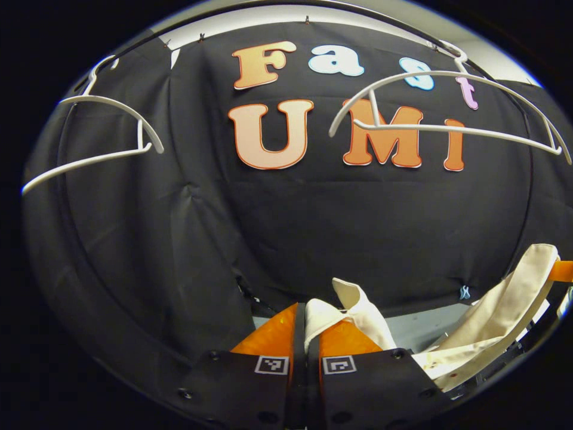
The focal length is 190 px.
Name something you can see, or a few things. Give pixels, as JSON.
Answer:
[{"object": "cream garment", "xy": [486, 322]}, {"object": "white hangers", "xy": [450, 113]}]

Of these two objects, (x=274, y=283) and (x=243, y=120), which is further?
(x=274, y=283)

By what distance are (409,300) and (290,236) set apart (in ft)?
3.104

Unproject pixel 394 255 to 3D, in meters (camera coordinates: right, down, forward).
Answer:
(0.542, 0.235, 0.830)

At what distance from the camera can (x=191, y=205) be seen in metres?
0.773

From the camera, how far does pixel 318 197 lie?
2.535 ft

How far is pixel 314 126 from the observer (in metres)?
0.659

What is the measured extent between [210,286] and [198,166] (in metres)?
0.624

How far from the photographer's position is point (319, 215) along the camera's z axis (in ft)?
2.638

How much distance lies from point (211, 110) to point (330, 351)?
0.954 metres

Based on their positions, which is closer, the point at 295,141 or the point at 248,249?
the point at 295,141

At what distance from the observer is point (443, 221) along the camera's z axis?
2.416 ft

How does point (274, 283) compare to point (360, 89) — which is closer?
point (360, 89)

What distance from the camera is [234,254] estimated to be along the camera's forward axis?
3.191ft

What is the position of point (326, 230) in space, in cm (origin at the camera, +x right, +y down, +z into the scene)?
(17.5, 8.0, 82.7)

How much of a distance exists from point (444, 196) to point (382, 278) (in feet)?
1.960

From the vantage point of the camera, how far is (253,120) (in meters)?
0.675

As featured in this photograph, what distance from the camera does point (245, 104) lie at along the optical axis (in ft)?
2.136
